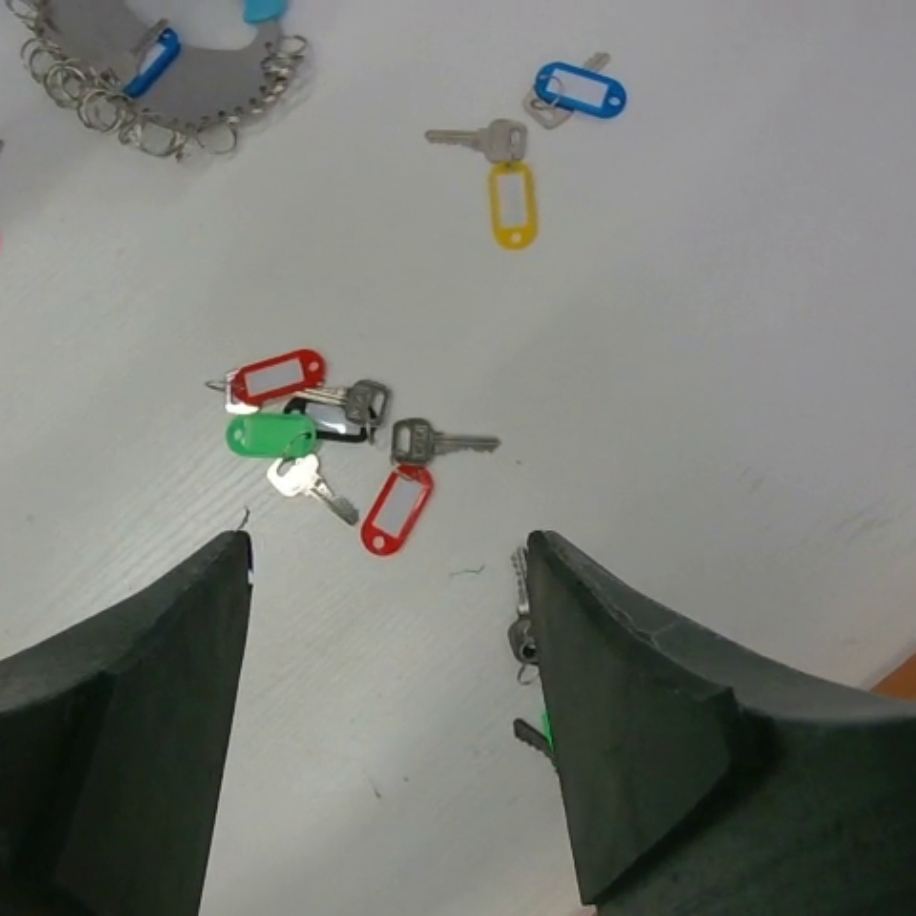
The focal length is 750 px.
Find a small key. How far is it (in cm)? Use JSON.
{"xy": [502, 142], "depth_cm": 39.3}
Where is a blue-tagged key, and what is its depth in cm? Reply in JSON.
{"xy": [571, 86], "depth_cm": 39.0}
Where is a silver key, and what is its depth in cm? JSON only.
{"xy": [548, 115], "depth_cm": 39.3}
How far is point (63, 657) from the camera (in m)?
0.085
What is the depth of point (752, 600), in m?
0.340
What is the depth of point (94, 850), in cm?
7.2
